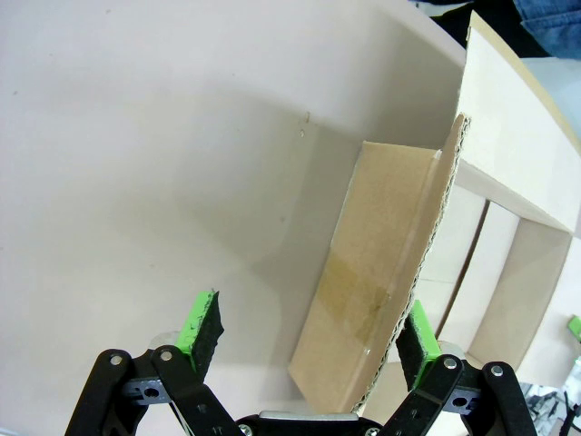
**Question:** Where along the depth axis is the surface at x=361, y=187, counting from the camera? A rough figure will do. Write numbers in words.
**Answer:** Two hundred ninety-four millimetres.

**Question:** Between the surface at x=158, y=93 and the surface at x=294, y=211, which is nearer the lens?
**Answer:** The surface at x=158, y=93.

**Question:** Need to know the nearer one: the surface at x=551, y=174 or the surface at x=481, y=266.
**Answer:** The surface at x=551, y=174.

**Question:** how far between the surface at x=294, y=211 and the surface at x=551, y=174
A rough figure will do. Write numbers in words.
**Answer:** Two hundred ninety-one millimetres.

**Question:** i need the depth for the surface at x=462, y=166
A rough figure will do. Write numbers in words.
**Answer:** Two hundred forty millimetres.

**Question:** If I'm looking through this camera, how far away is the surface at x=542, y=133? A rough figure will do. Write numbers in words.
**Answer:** Two hundred fifty-eight millimetres.

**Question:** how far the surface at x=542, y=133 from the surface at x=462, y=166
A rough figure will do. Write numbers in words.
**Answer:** One hundred twenty-seven millimetres.

